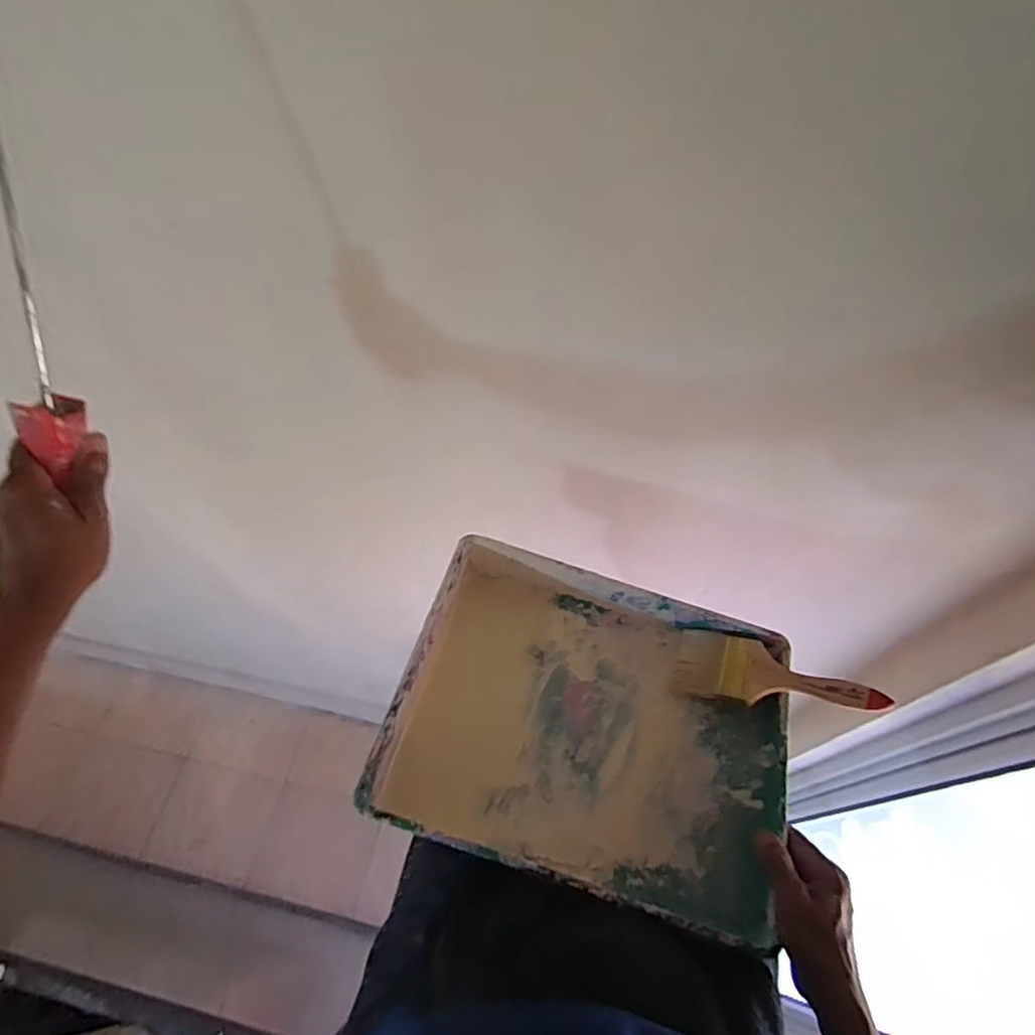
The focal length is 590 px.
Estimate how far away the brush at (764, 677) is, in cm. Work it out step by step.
Edge pixels: (675, 669), (894, 702)
True size across the line of sight ~ 21.7 cm
Apparent size = sqrt((894 - 675)**2 + (702 - 669)**2) = 221 px
Depth = focal length * true size / apparent size = 590 * 21.7 / 221 = 57.9 cm
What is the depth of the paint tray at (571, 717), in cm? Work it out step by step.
Edge pixels: (399, 679), (785, 814)
True size across the line of sight ~ 38.1 cm
Apparent size = sqrt((785 - 399)**2 + (814 - 679)**2) = 409 px
Depth = focal length * true size / apparent size = 590 * 38.1 / 409 = 55.0 cm
